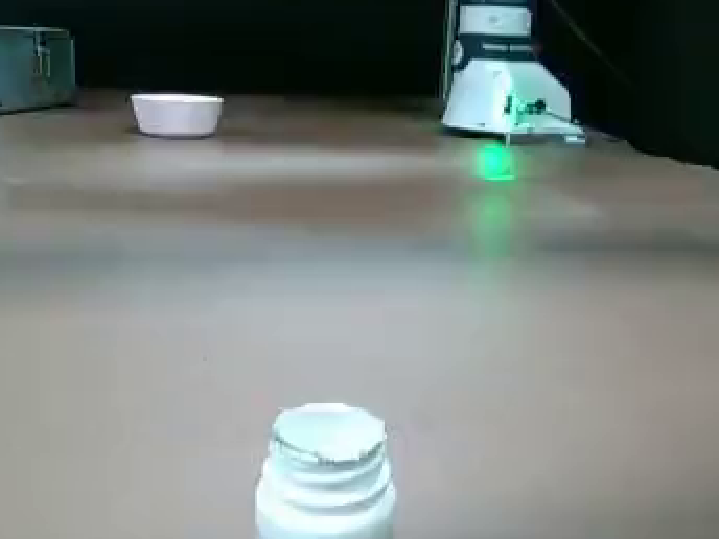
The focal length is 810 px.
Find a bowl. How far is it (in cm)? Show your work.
Position in the image: (164, 113)
Edge pixels: (136, 115), (220, 115)
Size in the image = 220 - 136 = 84 px
Actual size ≈ 10.8 cm
Depth = focal length · actual size / size in the image = 810 · 10.8 / 84 = 104.1 cm
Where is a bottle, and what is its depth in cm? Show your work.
Position in the image: (327, 498)
Edge pixels: (258, 534), (391, 534)
Size in the image = 391 - 258 = 133 px
Actual size ≈ 3.1 cm
Depth = focal length · actual size / size in the image = 810 · 3.1 / 133 = 18.9 cm
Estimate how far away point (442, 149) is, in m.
1.078
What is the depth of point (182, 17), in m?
1.739
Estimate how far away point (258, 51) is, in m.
1.802
